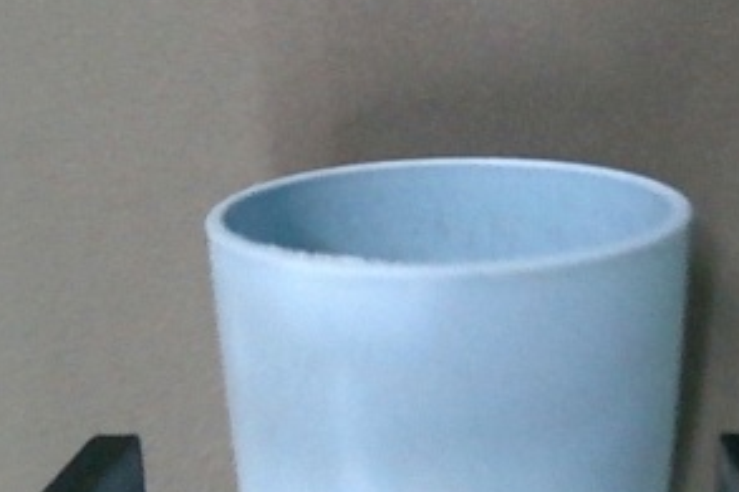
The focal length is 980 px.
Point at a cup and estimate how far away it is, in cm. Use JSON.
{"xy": [450, 329], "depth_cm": 14.0}
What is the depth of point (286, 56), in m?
0.200
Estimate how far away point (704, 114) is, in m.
0.193
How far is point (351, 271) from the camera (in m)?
0.140
